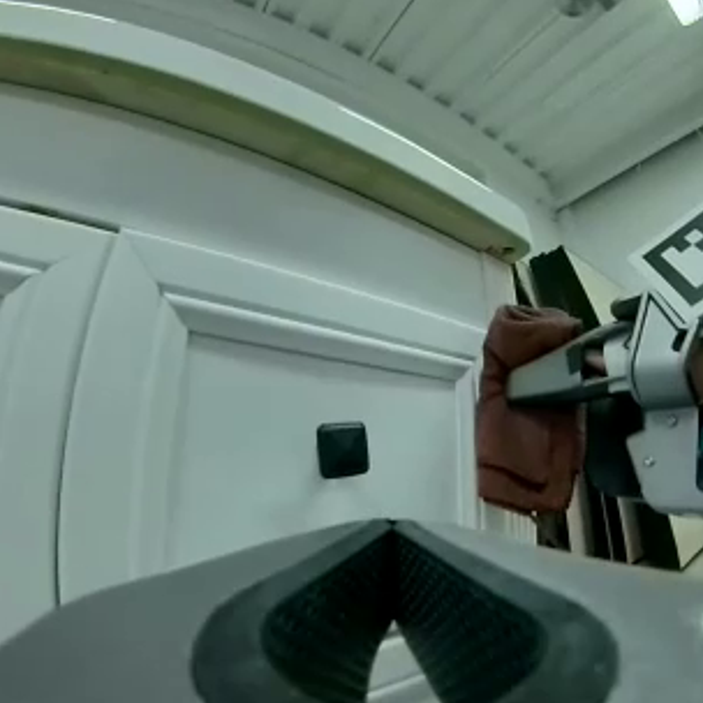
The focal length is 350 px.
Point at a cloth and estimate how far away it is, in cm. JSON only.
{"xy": [523, 422], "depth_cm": 23.2}
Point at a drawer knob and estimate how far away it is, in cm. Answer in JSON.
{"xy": [343, 447], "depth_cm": 19.0}
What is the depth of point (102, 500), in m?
0.128
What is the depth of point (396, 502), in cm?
21.9
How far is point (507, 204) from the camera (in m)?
0.338
